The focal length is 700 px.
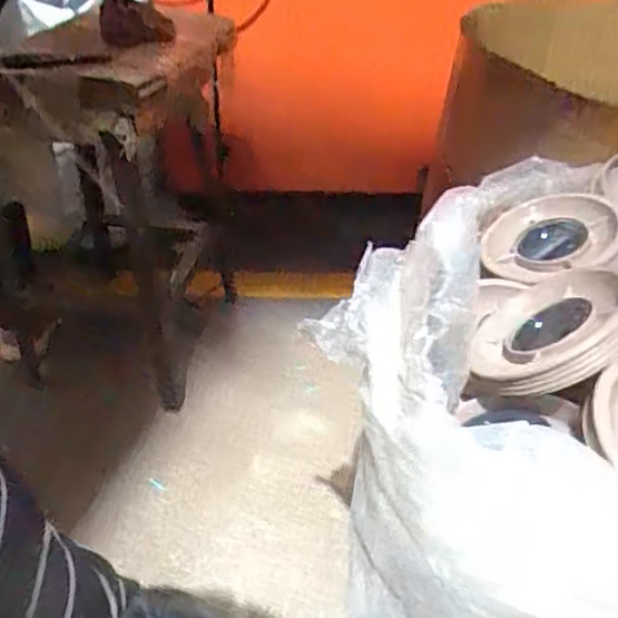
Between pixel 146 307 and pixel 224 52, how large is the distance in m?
0.521

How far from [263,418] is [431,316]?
86.8 cm

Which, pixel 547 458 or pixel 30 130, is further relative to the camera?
pixel 30 130

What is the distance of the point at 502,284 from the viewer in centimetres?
62.2

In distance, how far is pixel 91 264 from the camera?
4.818 feet

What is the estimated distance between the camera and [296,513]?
1.070 metres

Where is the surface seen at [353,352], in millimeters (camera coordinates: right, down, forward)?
(37, 36, 579)

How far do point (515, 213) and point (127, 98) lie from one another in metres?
0.536

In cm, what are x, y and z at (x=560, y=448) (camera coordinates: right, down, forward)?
(12.9, 7.2, 36.0)

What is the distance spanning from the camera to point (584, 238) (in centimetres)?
65.2

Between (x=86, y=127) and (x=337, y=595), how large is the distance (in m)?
0.736

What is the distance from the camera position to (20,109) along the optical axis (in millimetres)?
936

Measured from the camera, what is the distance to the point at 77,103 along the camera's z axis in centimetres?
92.3

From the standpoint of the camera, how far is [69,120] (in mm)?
931

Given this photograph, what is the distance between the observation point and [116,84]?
919 millimetres

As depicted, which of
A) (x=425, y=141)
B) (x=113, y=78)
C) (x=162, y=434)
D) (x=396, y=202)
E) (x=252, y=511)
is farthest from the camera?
(x=396, y=202)

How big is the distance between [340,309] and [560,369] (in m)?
0.217

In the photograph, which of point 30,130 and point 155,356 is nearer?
point 30,130

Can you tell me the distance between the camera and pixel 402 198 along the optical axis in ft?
5.480

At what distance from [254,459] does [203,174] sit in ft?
2.162

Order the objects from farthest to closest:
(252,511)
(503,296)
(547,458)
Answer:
(252,511) → (503,296) → (547,458)

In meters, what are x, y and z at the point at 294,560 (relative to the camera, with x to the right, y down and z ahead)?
(-0.021, 0.371, 1.013)

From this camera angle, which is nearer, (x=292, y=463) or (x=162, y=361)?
(x=292, y=463)
